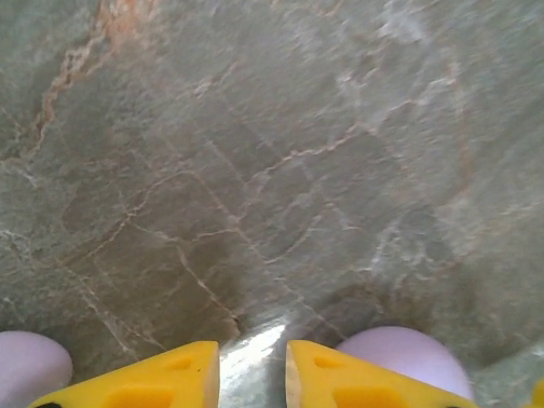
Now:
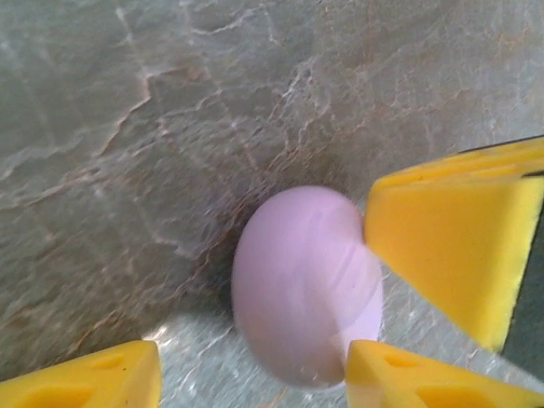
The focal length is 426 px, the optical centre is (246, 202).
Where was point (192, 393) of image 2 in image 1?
out of view
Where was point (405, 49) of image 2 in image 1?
[517, 147]
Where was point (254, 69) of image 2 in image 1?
[332, 262]
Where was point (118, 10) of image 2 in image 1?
[199, 282]
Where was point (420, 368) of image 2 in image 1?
on the gripper
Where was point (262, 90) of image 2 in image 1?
[344, 275]
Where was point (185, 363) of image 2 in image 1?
out of view
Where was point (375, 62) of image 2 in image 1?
[475, 182]
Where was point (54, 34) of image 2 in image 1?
[156, 323]
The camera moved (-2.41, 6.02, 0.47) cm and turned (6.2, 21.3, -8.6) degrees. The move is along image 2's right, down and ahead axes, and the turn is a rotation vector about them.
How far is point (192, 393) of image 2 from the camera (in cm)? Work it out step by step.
Same point in image 1: out of view, so can't triangulate
Estimated depth ≈ 10.4 cm
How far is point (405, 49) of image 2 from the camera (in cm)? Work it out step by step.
Same point in image 1: (517, 147)
Lens distortion: small
Without the rotation = (517, 147) rotated by (-6.2, -21.3, 8.6) degrees = (331, 222)
Shift in y = 222 - 49 = 173 px
Pixels from centre = 222 - 202 = 20 px
Depth = (focal length * move down - pixels from centre * move ahead) / shift = (426 * 6.02 - 20 * 0.47) / 173 = (2564.52 - 9.4) / 173 = 2555.12 / 173 = 14.8 cm
